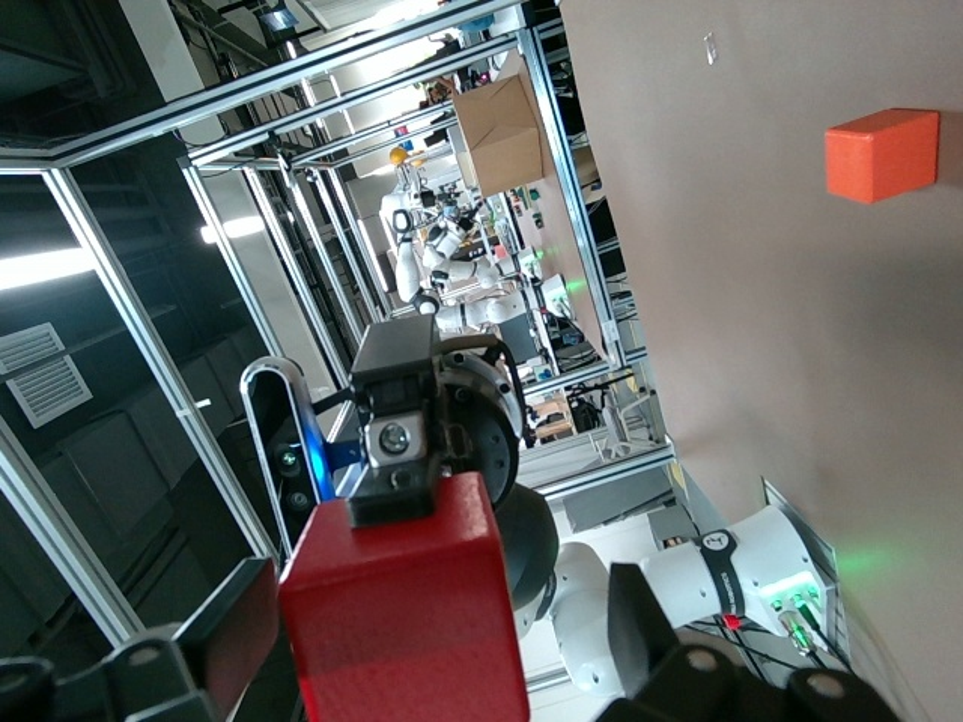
Q: If the gripper ignored the item closer to the image's bottom edge, which of the orange cube @ (880, 154) or the red block @ (399, 620) would it pick?
(1) the red block
(2) the orange cube
A: (2)
Q: Is the orange cube @ (880, 154) the wrong answer to 'which is more to the left in this image, the orange cube @ (880, 154) or the red block @ (399, 620)?'
(1) no
(2) yes
A: (2)
Q: Compared with panning right, does panning the camera left carry more or less chance of the orange cube @ (880, 154) blocking the middle of the view?
(1) less
(2) more
A: (1)
Q: Consider two claims. First: the orange cube @ (880, 154) is farther from the lens than the red block @ (399, 620). Second: the red block @ (399, 620) is farther from the lens than the orange cube @ (880, 154). Which one is wrong, the second claim or the first claim?
(1) the first claim
(2) the second claim
A: (2)
